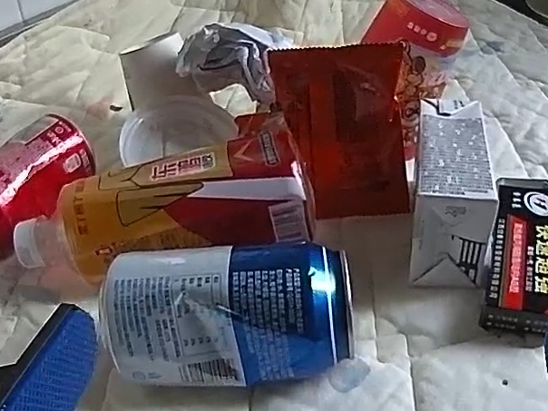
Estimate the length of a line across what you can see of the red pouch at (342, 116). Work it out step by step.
Real span ≈ 10.7 cm
Edges: (339, 48), (348, 216)
Span in pixels = √((348 - 339)² + (216 - 48)²) = 168 px
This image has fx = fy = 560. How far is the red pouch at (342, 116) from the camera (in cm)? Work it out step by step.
Depth = focal length · real span / span in pixels = 560 · 10.7 / 168 = 35.7 cm
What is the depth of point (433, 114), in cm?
34.1
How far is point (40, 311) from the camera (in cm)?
30.1
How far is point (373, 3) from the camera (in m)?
0.64
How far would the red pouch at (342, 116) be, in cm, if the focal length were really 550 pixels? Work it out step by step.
Depth = focal length · real span / span in pixels = 550 · 10.7 / 168 = 35.0 cm
